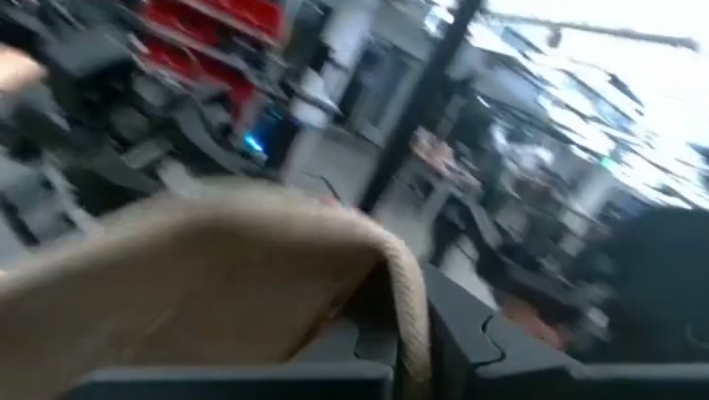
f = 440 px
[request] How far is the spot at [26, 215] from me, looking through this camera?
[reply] 266 mm.
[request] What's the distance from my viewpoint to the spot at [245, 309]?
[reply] 98 mm.
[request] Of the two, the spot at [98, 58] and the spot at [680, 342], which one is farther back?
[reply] The spot at [680, 342].
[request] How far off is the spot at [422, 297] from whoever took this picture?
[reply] 81 mm.
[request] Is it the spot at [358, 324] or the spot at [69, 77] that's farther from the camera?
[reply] The spot at [69, 77].
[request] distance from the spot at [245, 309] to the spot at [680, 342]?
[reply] 661 mm.
